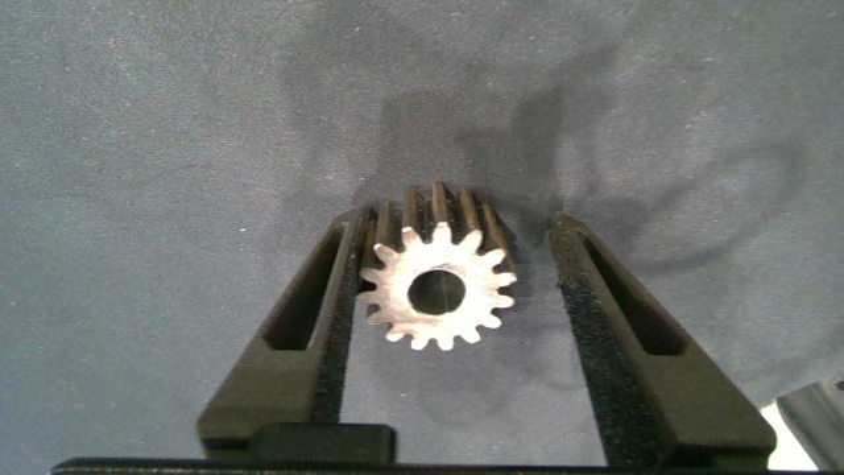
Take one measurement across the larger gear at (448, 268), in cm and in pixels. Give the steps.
Real span ≈ 4.1 cm
Opposite edges: (364, 259), (515, 276)
Apparent span = √((515 - 364)² + (276 - 259)²) = 152 px
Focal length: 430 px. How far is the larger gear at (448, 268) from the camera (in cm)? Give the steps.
Distance from the camera = focal length × real span / apparent span = 430 × 4.1 / 152 = 11.6 cm
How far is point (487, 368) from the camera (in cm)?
16.4
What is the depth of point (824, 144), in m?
0.12
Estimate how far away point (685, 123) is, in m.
0.12
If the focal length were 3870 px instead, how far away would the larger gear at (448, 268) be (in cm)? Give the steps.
Distance from the camera = focal length × real span / apparent span = 3870 × 4.1 / 152 = 104.4 cm
